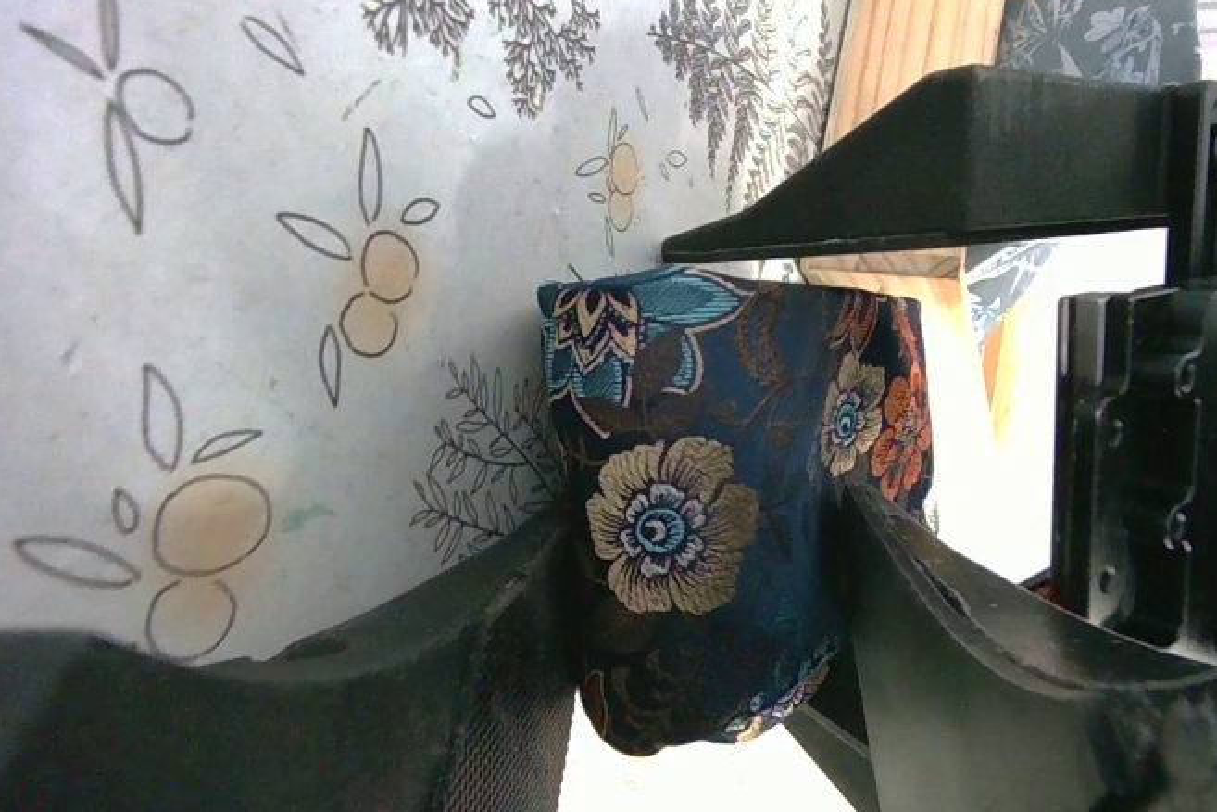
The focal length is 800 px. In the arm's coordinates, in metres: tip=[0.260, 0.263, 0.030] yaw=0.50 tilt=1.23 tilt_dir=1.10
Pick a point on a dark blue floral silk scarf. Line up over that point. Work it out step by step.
Dark blue floral silk scarf: pixel (738, 386)
Where the gripper would land: (603, 483)
Offset right in the picture ≈ -0.020 m (measured parallel to the ground, though from here the point appears right of the landing spot)
Offset up in the picture ≈ 0.029 m
Picture right, in the arm's axes = (cos(yaw), sin(yaw)) = (cos(0.50), sin(0.50)) = (0.878, 0.479)
Picture up, in the arm's axes = (-sin(yaw), cos(yaw)) = (-0.479, 0.878)
Move = offset right * picture right + offset up * picture up = -0.020 * (0.878, 0.479) + 0.029 * (-0.479, 0.878) = (-0.031, 0.016) m
Target = tip + move = (0.260, 0.263) + (-0.031, 0.016) = (0.229, 0.279) m
Length of the move = sqrt((-0.031)^2 + 0.016^2) = 0.035 m
Lined up to begin with (within 0.02 m)? 0.035 >= 0.02, so no
